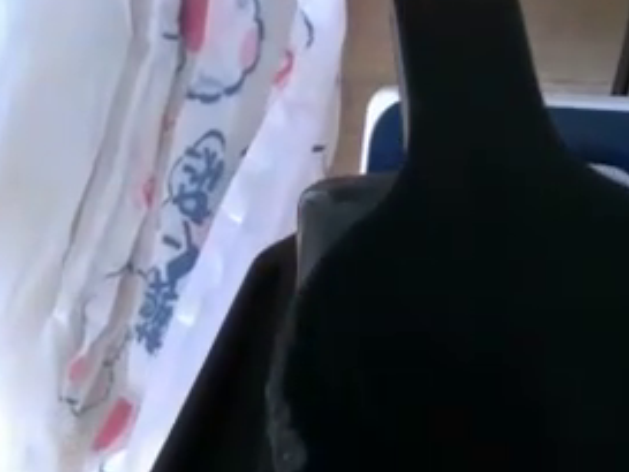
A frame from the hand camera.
Question: Camera distance of the spot at pixel x=38, y=291 (cm)? A rough figure will do. Tell me briefly.
Answer: The depth is 37 centimeters.

Question: Work out how far the spot at pixel x=38, y=291 is from the spot at pixel x=28, y=447. In cm, please. A rough figure will do. Tell me briefly.
Answer: The distance is about 8 centimeters.

Question: what depth is the spot at pixel x=614, y=65 at
In cm, please. A rough figure will do. Tell me briefly.
Answer: Somewhere near 23 centimeters.

Question: The spot at pixel x=213, y=240 vs the spot at pixel x=77, y=302, which is nearer the lens? Tell me briefly.
Answer: The spot at pixel x=213, y=240 is nearer the lens.

Question: Find the distance between the spot at pixel x=268, y=5 and the camera. In cm, please. A rough figure will do. Tell me briefly.
Answer: The camera is 32 centimeters from the spot at pixel x=268, y=5.

Question: So how far away from us is the spot at pixel x=132, y=176 in this picture (cm)? A rough figure will do. Tell me briefly.
Answer: Its depth is about 36 centimeters.

